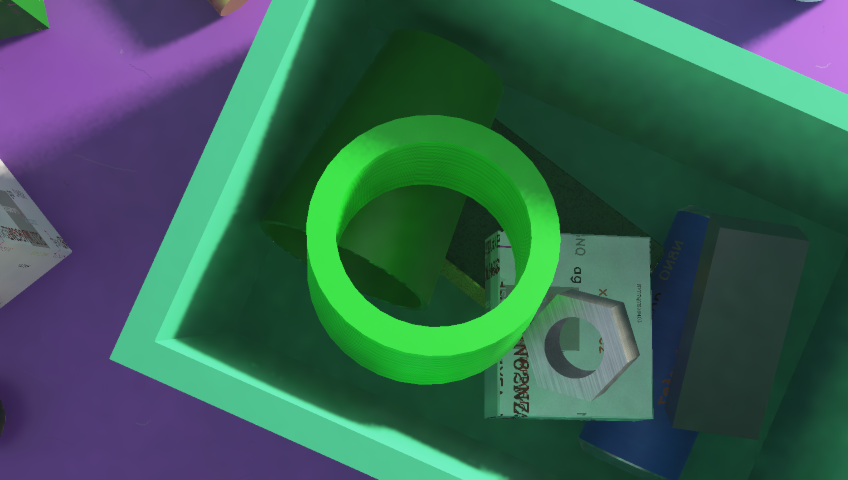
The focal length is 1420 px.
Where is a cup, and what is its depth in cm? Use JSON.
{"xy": [400, 214], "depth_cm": 60.6}
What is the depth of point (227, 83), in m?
0.749
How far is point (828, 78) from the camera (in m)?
0.749
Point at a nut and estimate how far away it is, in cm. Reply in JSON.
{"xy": [551, 355], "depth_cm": 57.4}
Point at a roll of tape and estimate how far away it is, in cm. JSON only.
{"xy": [457, 169], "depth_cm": 58.5}
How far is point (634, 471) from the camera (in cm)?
68.6
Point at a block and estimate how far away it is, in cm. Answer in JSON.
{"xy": [735, 326], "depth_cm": 64.9}
